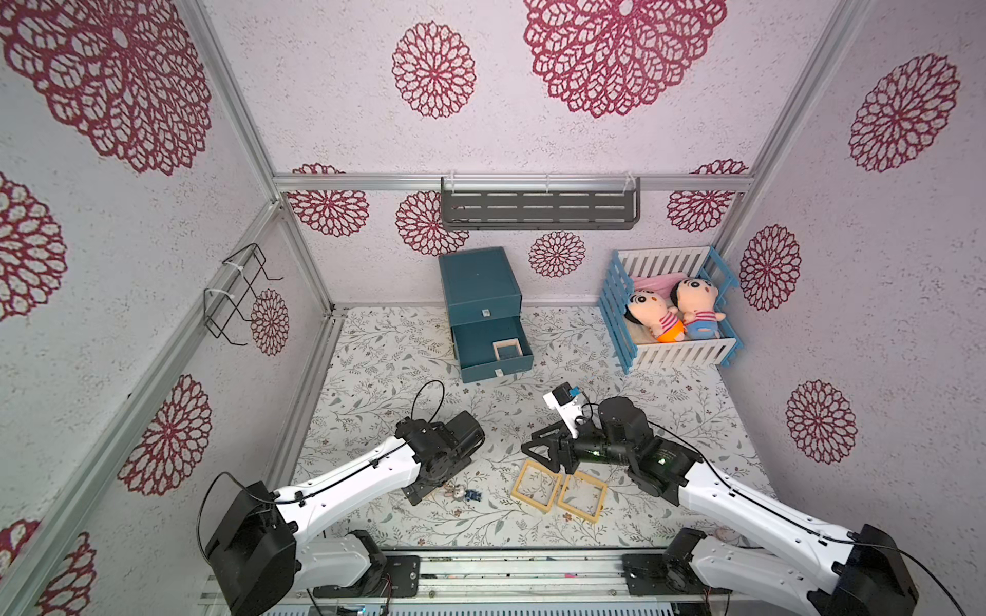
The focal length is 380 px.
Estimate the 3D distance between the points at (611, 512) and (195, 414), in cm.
86.7
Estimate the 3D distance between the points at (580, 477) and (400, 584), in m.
0.437
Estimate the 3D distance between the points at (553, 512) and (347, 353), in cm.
71.2
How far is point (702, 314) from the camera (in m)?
1.031
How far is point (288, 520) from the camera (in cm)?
42.4
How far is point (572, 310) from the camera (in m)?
1.232
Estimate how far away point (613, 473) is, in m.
0.892
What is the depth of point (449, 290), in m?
0.967
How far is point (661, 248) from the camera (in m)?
1.128
